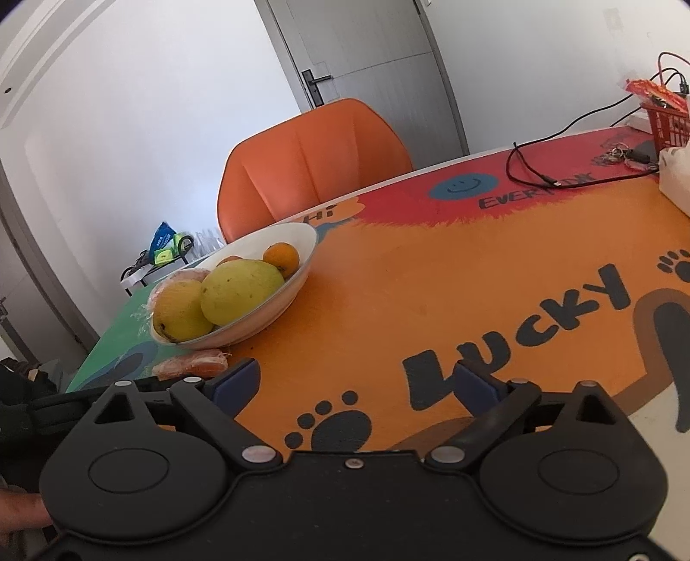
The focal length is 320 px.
Measured from the camera, the spot at pixel x=341, y=10 is 1.31 m away.
The spot at pixel x=202, y=190 sits 1.81 m from the camera.
The camera sees the spot at pixel x=334, y=138 at a depth of 0.70 m.
The spot at pixel x=208, y=205 appears at a camera distance of 1.86 m.
Relative to the camera, the spot at pixel x=425, y=419 sits at a depth of 0.16 m.
The camera's distance to the spot at pixel x=531, y=62 comes out to 0.77 m.
The camera depth at the spot at pixel x=582, y=213 is 0.25 m.
